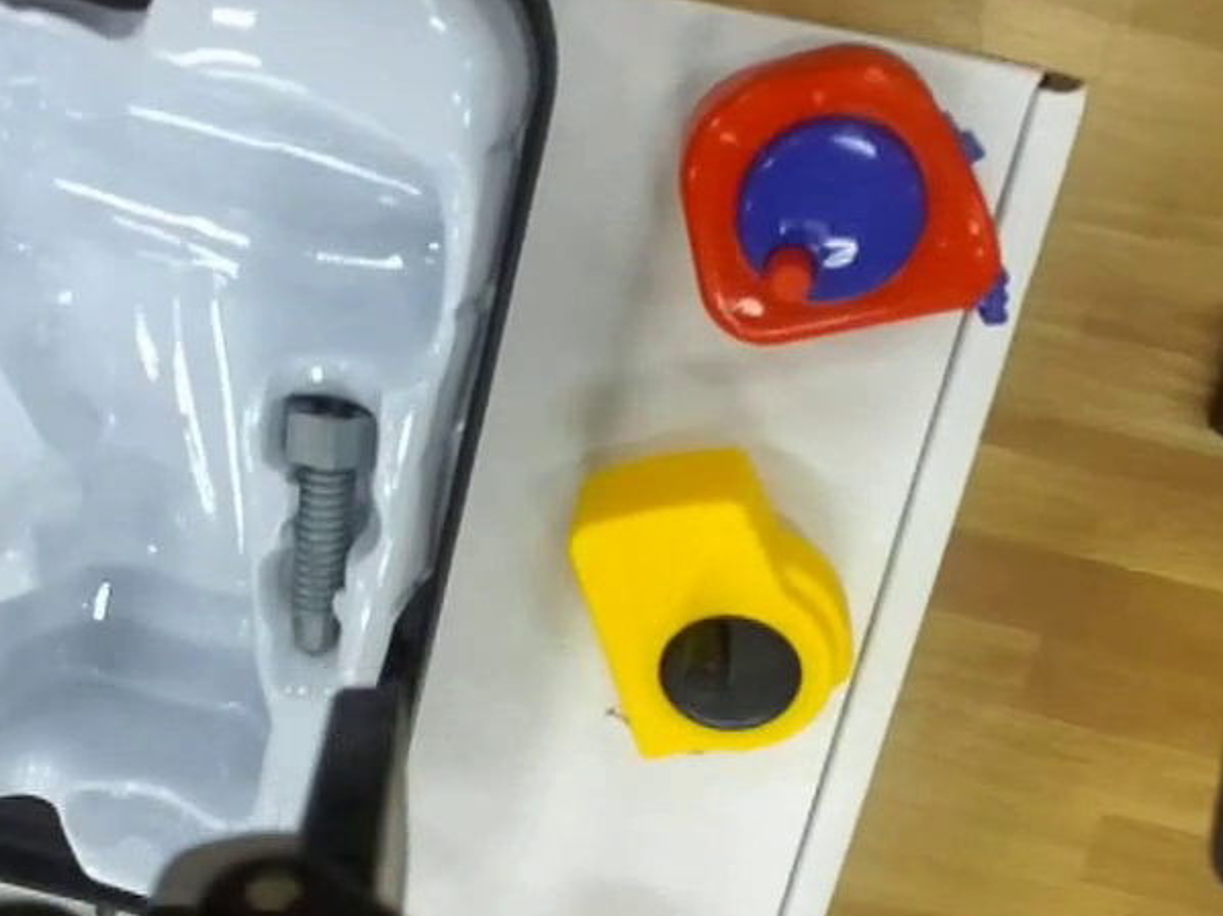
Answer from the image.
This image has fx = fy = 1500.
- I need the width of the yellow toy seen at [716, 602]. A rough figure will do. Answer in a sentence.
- The width of the yellow toy seen at [716, 602] is 5 centimeters.
